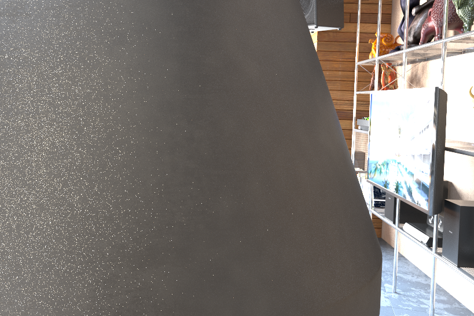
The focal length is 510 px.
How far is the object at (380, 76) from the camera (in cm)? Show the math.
Opposite edges: (382, 62), (382, 90)
Actual size ≈ 22.8 cm
Apparent size = 90 − 62 = 28 px
Depth = focal length × actual size ÷ apparent size = 510 × 22.8 ÷ 28 = 415.3 cm
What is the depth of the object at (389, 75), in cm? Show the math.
Opposite edges: (389, 62), (389, 89)
Actual size ≈ 20.8 cm
Apparent size = 89 − 62 = 27 px
Depth = focal length × actual size ÷ apparent size = 510 × 20.8 ÷ 27 = 392.9 cm
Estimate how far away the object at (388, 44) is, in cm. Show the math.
Opposite edges: (369, 57), (401, 38)
Actual size ≈ 28.8 cm
Apparent size = √((401 − 369)² + (57 − 38)²) = 37 px
Depth = focal length × actual size ÷ apparent size = 510 × 28.8 ÷ 37 = 397.0 cm
